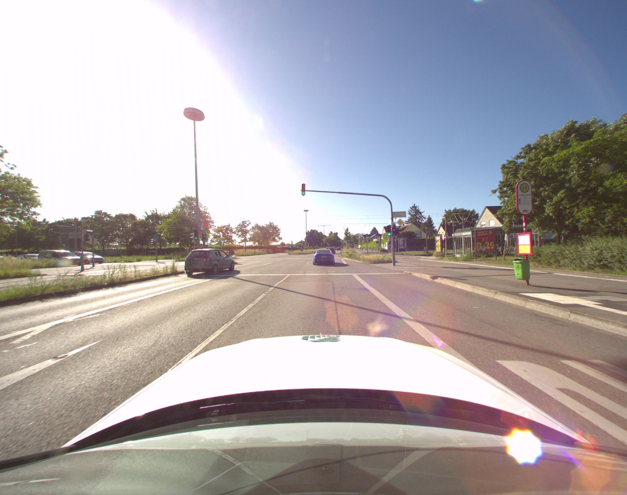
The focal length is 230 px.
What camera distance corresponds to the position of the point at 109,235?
204 feet

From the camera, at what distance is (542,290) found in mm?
6758

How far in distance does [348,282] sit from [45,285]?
10.6 m

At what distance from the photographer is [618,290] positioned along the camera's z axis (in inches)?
263

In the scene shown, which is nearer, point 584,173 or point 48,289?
point 48,289

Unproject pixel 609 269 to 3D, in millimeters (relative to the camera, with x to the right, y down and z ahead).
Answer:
(12522, 998, 10061)

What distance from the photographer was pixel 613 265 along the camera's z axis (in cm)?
994

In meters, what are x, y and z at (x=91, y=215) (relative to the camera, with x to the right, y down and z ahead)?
(-55.59, -7.29, 57.49)

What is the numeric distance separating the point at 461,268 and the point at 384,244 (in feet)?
136

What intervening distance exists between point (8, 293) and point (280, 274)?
936 cm

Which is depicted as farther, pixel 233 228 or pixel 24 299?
pixel 233 228

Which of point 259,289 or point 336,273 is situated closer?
point 259,289

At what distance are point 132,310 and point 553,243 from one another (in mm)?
20561

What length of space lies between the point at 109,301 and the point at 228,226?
68.2 meters

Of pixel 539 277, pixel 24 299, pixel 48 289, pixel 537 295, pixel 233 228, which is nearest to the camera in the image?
pixel 537 295

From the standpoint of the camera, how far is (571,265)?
11.5 m

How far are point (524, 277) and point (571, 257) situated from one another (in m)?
4.59

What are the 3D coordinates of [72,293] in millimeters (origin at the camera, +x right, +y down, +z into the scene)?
(-8596, 1631, 8214)

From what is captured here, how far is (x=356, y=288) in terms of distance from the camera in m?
8.40

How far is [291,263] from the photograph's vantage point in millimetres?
21955

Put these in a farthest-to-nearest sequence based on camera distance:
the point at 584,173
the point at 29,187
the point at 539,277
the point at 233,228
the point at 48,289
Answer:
the point at 233,228
the point at 29,187
the point at 584,173
the point at 539,277
the point at 48,289

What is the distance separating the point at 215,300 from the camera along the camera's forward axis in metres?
6.75

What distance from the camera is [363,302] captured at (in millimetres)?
6333
